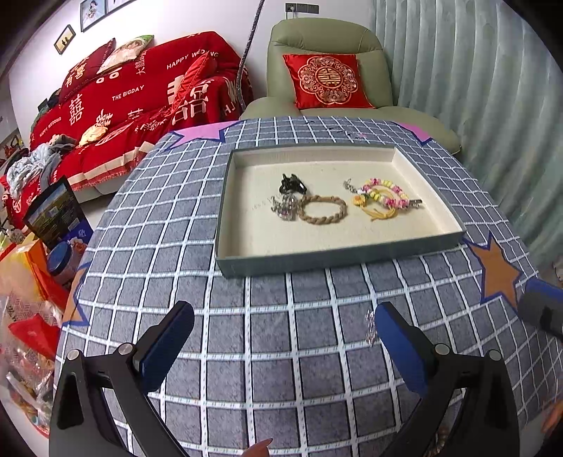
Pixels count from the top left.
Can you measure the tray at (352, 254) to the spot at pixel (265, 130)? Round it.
38 cm or so.

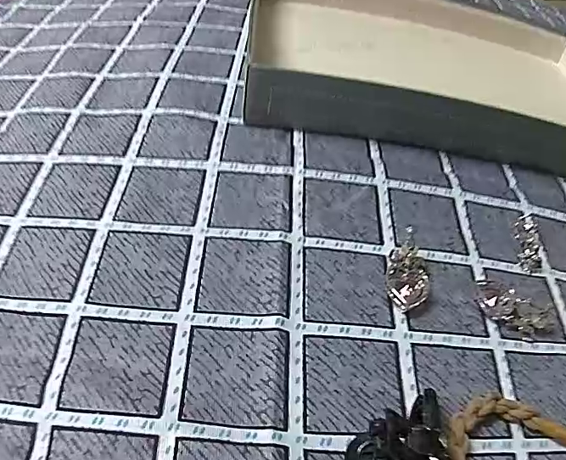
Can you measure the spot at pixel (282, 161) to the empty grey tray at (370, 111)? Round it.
5 cm or so.

